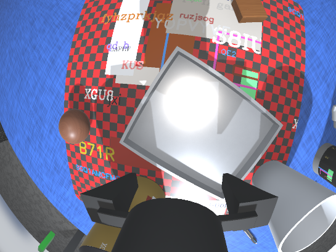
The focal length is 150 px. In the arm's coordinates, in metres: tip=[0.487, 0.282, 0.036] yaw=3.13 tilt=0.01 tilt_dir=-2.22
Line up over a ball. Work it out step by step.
Ball: at (74, 126)
Going straight down, the gripper lands at: (181, 162)
Gap right in the image: about -0.116 m
Gap up in the image: about 0.052 m
Image right, in the arm's axes = (cos(yaw), sin(yaw)) = (cos(3.13), sin(3.13)) = (-1.000, 0.012)
Image up, in the arm's axes = (-sin(yaw), cos(yaw)) = (-0.012, -1.000)
Move = gap right * image right + gap up * image up = -0.116 * (-1.000, 0.012) + 0.052 * (-0.012, -1.000) = (0.115, -0.053) m
Goal = tip + move = (0.487, 0.282) + (0.115, -0.053) = (0.602, 0.229) m
Length of the move = sqrt(0.115^2 + (-0.053)^2) = 0.127 m
Lined up before the move (within 0.02 m)? 0.127 >= 0.02, so no
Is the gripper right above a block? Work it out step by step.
Block: at (249, 10)
Going straight down, the gripper lands at: (181, 162)
Gap right in the image: about 0.078 m
Gap up in the image: about 0.181 m
Image right, in the arm's axes = (cos(yaw), sin(yaw)) = (cos(3.13), sin(3.13)) = (-1.000, 0.012)
Image up, in the arm's axes = (-sin(yaw), cos(yaw)) = (-0.012, -1.000)
Move = gap right * image right + gap up * image up = 0.078 * (-1.000, 0.012) + 0.181 * (-0.012, -1.000) = (-0.080, -0.180) m
Goal = tip + move = (0.487, 0.282) + (-0.080, -0.180) = (0.407, 0.102) m
Length of the move = sqrt((-0.080)^2 + (-0.180)^2) = 0.197 m
Lined up (within 0.02 m)? 0.197 >= 0.02, so no
